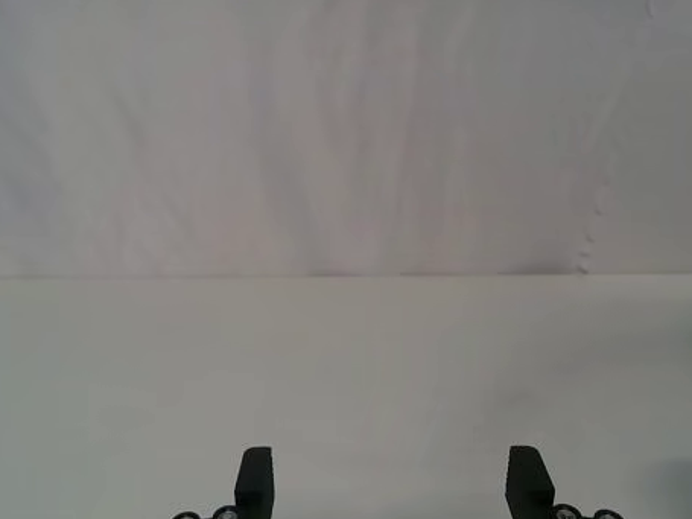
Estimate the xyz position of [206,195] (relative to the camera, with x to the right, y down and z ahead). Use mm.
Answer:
(-130, -60, 564)

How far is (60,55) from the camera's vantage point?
50.2 cm

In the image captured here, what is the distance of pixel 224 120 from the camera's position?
0.536 m

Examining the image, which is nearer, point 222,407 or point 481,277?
point 222,407

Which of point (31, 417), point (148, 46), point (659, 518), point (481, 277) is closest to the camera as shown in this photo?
point (659, 518)

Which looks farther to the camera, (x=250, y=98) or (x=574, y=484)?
(x=250, y=98)

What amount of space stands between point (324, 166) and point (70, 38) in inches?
9.31

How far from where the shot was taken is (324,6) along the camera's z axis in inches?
19.56

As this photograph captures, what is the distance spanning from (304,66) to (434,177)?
157mm

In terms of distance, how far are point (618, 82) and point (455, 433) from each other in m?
0.357

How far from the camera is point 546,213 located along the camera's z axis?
23.42 inches

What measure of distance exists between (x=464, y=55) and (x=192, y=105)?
0.240 meters

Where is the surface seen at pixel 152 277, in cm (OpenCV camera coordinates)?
(-18.9, 1.8, 59.5)

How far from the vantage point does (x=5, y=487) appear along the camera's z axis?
1.127 ft

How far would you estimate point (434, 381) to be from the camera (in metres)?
0.448

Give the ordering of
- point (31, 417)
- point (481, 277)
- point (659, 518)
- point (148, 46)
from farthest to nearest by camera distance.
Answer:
point (481, 277)
point (148, 46)
point (31, 417)
point (659, 518)

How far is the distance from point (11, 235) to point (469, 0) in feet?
1.522

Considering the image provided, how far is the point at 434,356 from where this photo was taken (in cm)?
47.7

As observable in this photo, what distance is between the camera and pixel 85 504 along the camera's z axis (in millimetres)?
334

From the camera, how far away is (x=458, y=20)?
506 mm

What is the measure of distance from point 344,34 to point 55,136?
268 mm

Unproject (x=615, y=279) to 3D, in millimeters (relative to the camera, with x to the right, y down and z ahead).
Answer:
(279, 20, 618)
